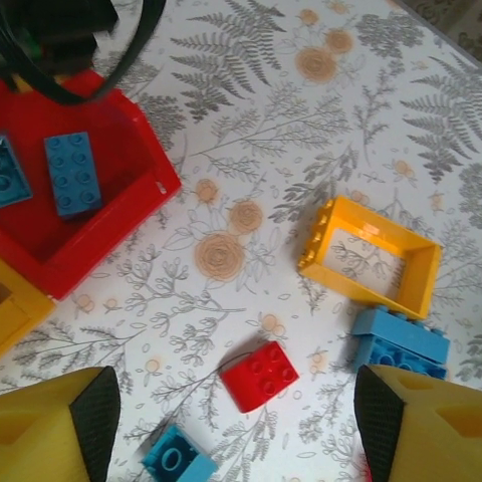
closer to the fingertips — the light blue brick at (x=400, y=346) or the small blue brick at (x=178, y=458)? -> small blue brick
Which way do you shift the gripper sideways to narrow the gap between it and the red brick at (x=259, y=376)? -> right
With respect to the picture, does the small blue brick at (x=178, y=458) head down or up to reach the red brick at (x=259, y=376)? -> up
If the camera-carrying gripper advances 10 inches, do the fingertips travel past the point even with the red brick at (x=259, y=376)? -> yes
